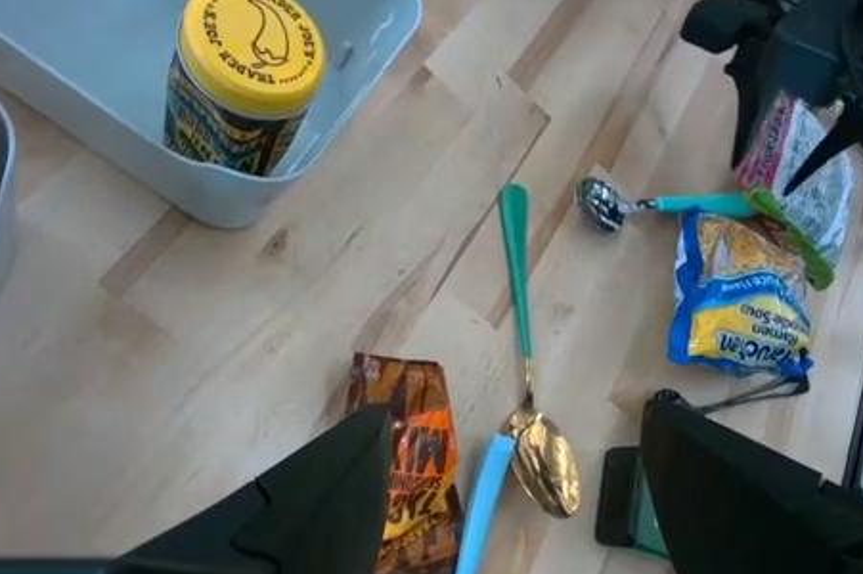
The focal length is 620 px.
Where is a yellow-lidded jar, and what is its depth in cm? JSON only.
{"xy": [249, 62], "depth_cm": 20.9}
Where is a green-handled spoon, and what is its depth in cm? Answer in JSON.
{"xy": [546, 467], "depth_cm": 33.5}
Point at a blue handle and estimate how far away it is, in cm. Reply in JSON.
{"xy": [483, 502], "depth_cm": 32.5}
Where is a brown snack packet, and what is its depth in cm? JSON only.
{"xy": [402, 385], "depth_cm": 29.1}
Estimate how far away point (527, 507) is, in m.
0.351
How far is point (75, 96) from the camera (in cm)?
23.5
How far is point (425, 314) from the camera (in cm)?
34.7
